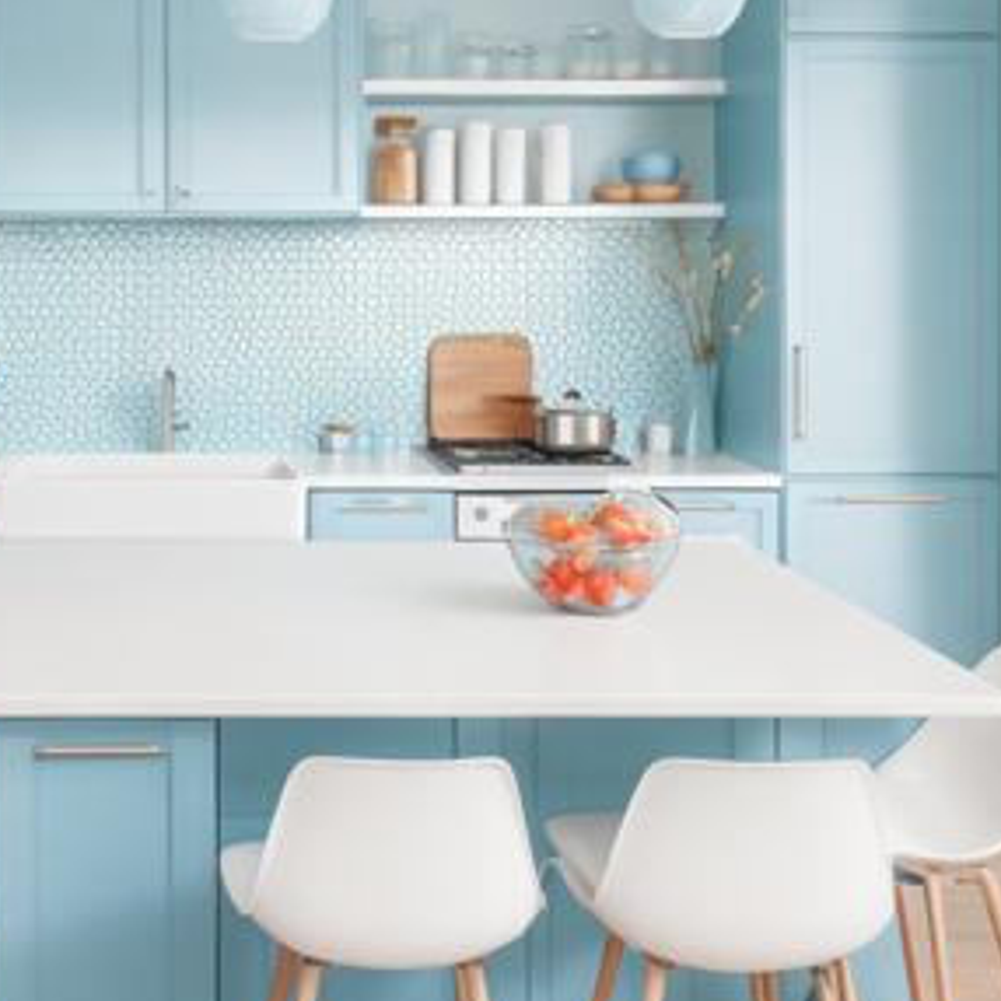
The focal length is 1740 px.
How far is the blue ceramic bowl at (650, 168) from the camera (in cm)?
504.7
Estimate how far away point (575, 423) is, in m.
4.879
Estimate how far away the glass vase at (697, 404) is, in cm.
510.9
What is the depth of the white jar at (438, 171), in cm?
502.0
